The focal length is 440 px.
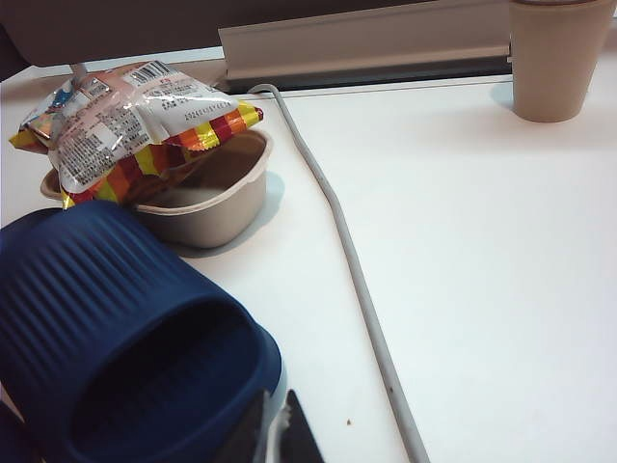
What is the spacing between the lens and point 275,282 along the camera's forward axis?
11.14 inches

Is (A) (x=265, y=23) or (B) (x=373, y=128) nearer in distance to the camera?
(B) (x=373, y=128)

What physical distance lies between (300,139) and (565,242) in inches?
9.68

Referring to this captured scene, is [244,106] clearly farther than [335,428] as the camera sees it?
Yes

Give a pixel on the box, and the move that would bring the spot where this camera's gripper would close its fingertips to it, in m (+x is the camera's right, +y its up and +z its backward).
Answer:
(217, 198), offset (-0.053, 0.058, -0.187)

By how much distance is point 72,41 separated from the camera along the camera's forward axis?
72.1 centimetres

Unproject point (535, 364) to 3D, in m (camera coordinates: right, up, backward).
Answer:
(0.104, -0.063, -0.206)

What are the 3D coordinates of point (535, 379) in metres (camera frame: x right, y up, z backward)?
(0.101, -0.068, -0.200)

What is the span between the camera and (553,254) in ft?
0.836

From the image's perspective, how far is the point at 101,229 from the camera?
9.18 inches

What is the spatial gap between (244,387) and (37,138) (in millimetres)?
274

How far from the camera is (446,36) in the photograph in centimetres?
51.8

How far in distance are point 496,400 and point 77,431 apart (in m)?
0.186

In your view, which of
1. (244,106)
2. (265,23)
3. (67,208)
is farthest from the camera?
(265,23)

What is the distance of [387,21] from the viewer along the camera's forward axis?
529 millimetres

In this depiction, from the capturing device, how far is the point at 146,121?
27.7cm

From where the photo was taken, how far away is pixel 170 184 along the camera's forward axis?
31.1cm

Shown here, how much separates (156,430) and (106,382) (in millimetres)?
43
